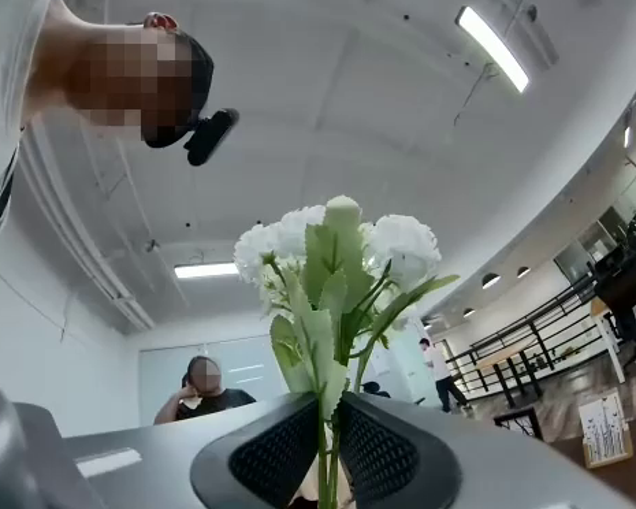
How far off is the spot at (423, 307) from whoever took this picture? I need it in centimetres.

About 396.8 centimetres

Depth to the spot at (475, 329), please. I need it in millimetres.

About 4773 millimetres

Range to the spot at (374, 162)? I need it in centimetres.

About 284.8 centimetres

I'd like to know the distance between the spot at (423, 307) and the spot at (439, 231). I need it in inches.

About 63.1 inches

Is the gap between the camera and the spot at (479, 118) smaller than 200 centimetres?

Nope

